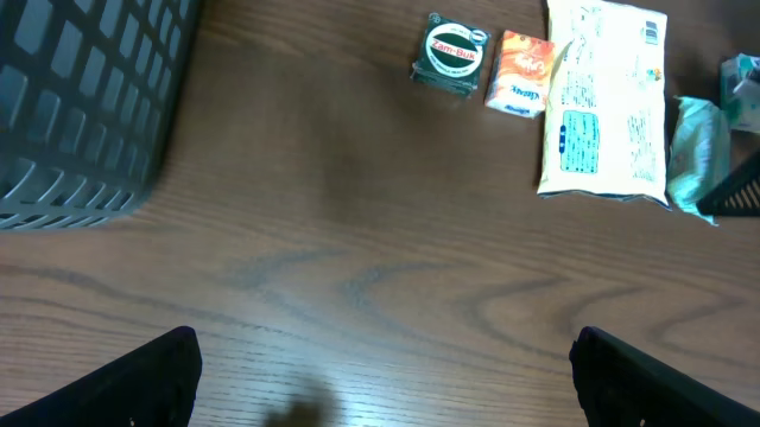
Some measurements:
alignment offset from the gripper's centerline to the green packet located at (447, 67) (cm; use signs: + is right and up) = (6.0, 3.8)
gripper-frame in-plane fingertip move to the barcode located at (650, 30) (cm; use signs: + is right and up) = (26.4, 7.0)
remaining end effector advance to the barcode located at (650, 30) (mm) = 350
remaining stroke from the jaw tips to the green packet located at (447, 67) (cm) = 31.4
